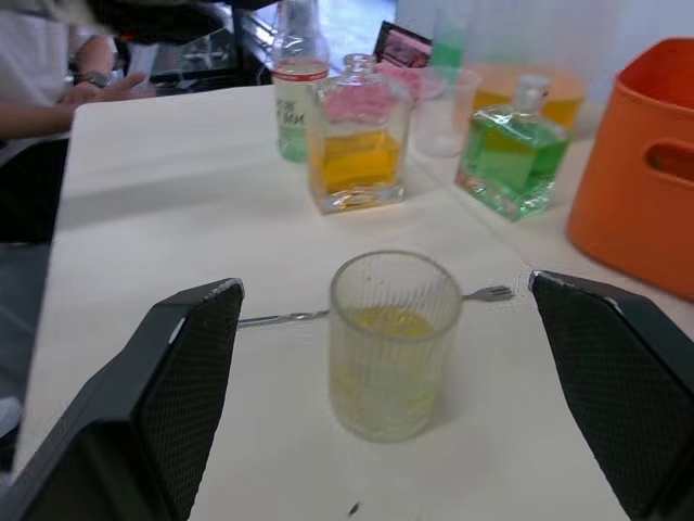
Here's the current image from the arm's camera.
range to the spot at [624, 112] = 12.5 inches
dist the spot at [524, 262] to the spot at [451, 423] = 7.4 inches
the spot at [451, 423] z distance from camera = 10.4 inches
larger camera distance the spot at [329, 422] or the spot at [524, 262] = the spot at [524, 262]
3D dist the spot at [624, 112] to the spot at [133, 86] = 33.3 inches
nearer the camera, the spot at [195, 434] or the spot at [419, 50] = the spot at [195, 434]
the spot at [133, 86] z-depth = 32.8 inches
